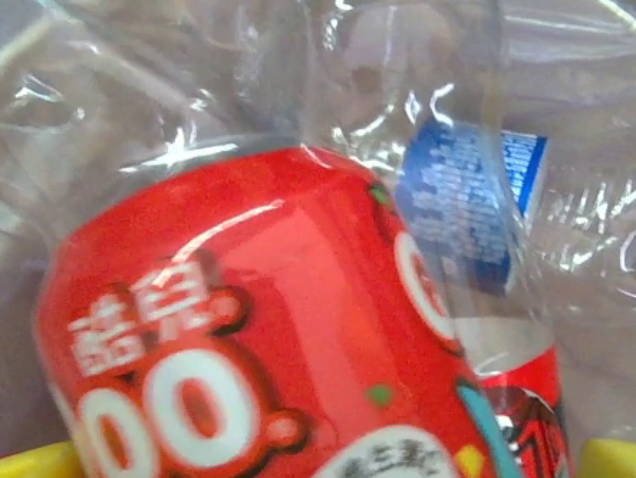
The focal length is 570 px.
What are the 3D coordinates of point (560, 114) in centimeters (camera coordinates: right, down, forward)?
(7.8, -4.0, 18.2)

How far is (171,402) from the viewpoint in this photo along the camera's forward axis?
0.072 metres

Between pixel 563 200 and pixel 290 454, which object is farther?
pixel 563 200

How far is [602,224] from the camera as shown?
18.0cm

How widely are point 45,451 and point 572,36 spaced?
0.167m

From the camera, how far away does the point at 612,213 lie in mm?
180

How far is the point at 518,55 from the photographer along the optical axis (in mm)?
171

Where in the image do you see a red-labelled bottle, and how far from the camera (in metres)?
[297,419], 0.069 metres

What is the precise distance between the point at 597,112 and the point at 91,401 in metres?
0.168

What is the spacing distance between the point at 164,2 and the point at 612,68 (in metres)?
0.129

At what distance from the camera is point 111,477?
0.077m

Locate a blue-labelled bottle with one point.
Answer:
(463, 197)

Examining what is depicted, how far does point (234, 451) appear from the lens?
0.227ft

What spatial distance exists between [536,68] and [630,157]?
0.042 metres

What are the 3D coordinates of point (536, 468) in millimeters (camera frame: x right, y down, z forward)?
(48, 50, 121)

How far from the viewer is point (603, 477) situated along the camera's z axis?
82 mm

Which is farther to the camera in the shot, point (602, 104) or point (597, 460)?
point (602, 104)

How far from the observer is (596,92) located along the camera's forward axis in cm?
17.4
